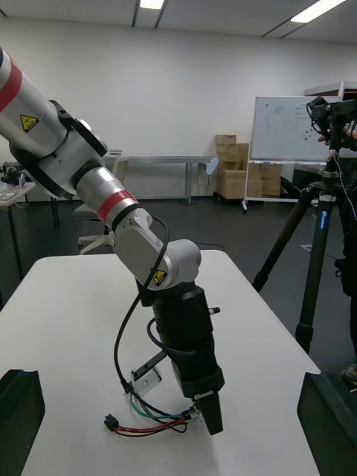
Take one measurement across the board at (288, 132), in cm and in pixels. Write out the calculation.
Actual size ≈ 83.1 cm
Opposite edges: (288, 159), (289, 97)
Size in the image = √((289 - 288)² + (159 - 97)²) = 62 px
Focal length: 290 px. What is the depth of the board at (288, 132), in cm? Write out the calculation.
Distance = focal length × actual size / size in the image = 290 × 83.1 / 62 = 388.7 cm
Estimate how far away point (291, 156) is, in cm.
419.3
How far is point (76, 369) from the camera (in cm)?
58.6
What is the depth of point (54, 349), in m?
0.642
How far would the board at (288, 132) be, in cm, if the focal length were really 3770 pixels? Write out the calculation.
Distance = focal length × actual size / size in the image = 3770 × 83.1 / 62 = 5053.0 cm
